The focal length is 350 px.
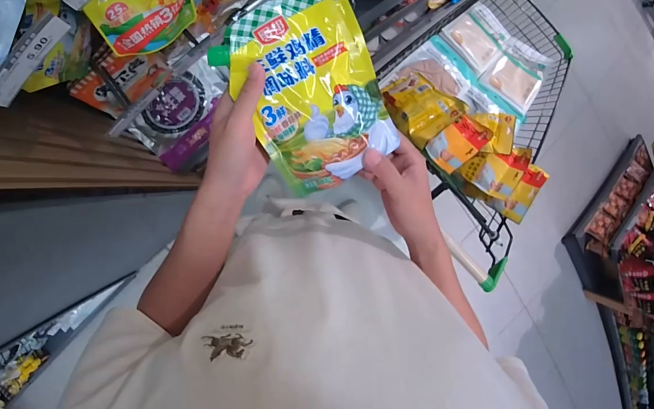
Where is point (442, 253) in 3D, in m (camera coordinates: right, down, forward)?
(0.143, 0.059, 0.416)

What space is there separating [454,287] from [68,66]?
632 mm

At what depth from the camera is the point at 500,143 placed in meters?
0.837

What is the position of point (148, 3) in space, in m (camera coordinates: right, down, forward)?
(-0.205, -0.240, 0.325)

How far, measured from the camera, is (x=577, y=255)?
2007mm

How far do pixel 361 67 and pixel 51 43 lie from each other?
0.976 feet

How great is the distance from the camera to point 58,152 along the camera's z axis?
43.6 cm

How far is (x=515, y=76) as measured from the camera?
3.416 ft

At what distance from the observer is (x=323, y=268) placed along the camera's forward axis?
13.20 inches

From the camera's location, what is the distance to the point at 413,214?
0.396 meters

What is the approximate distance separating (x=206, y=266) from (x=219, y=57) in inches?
8.94

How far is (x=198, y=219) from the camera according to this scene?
1.159 ft

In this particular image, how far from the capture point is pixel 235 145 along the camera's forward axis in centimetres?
31.9

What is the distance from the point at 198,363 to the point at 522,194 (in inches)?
33.61

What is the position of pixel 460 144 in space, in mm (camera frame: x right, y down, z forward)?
(345, -155, 851)

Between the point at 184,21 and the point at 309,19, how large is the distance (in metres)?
0.206

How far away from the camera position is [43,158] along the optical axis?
0.420 meters

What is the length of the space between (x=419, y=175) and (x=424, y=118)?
1.613 feet
